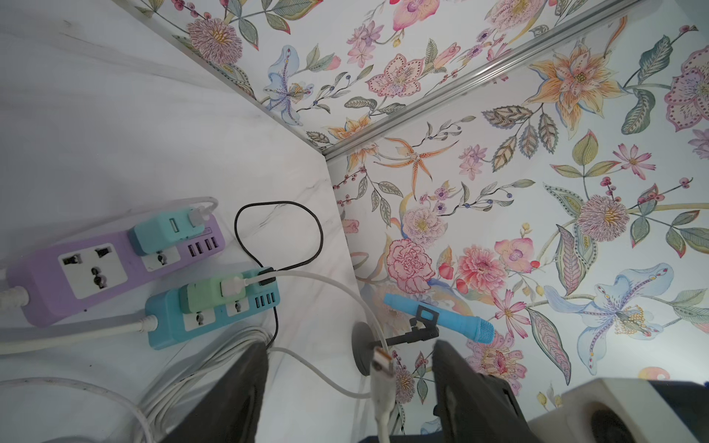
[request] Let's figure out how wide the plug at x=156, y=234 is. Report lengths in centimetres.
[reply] Best guess: 2.8 cm.
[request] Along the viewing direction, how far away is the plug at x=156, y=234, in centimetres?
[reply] The plug at x=156, y=234 sits about 20.9 cm away.
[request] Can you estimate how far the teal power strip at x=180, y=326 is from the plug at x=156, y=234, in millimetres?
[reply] I get 87 mm.
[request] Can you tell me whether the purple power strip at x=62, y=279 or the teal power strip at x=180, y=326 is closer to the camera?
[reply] I'd say the purple power strip.
